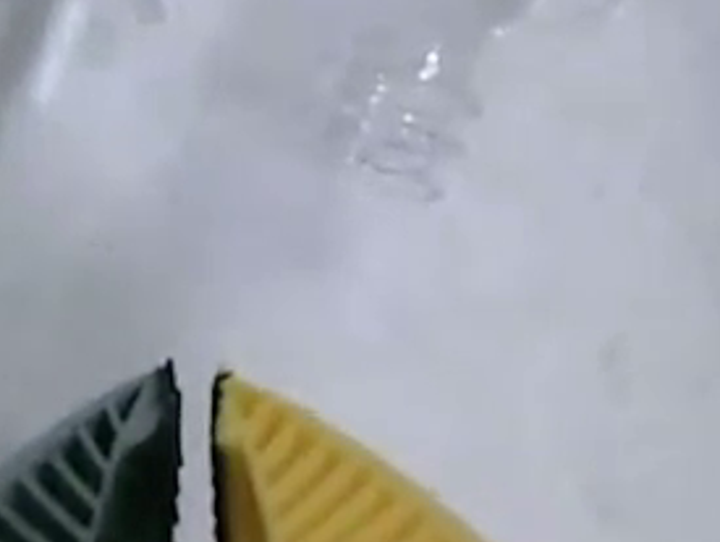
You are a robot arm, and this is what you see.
1. How far from the camera would you say pixel x=85, y=540 is in centimetres? Leave out the unit.
10.0
2. What's the depth of pixel x=674, y=27 in this frame in centimetres? Leave out the unit.
16.5
3. Could you tell me how far apart pixel x=85, y=540 and pixel x=624, y=318 really are in centimetres? Leave out the unit.
8.4
4. Depth reading at pixel x=205, y=271 in centimetres? Leave out the unit.
15.8
5. depth from camera for pixel x=538, y=480
Report lengths in centimetres. Leave out the unit.
15.4
